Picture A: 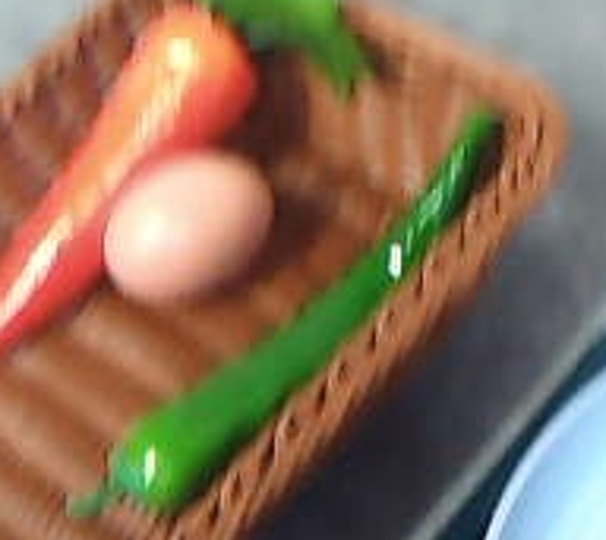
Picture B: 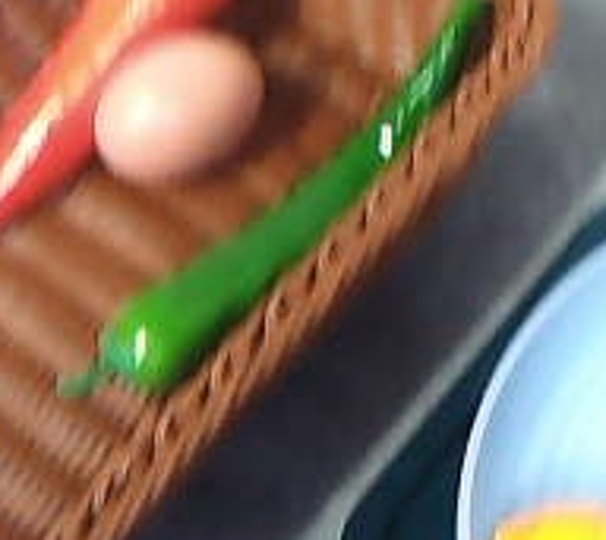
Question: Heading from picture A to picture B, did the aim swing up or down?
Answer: Down.

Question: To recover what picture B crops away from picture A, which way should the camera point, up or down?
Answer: Up.

